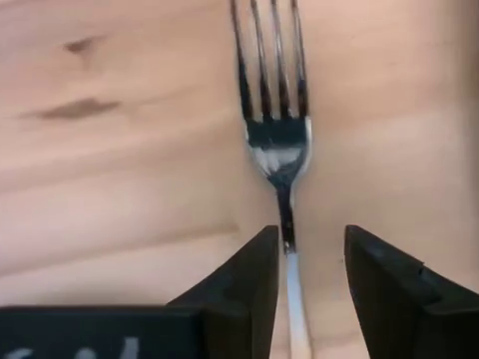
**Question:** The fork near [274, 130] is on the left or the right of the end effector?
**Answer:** left

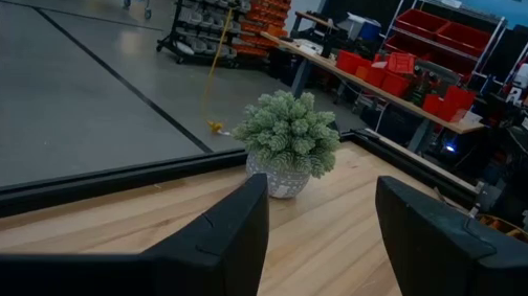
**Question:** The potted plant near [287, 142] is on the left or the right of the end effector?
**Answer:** left

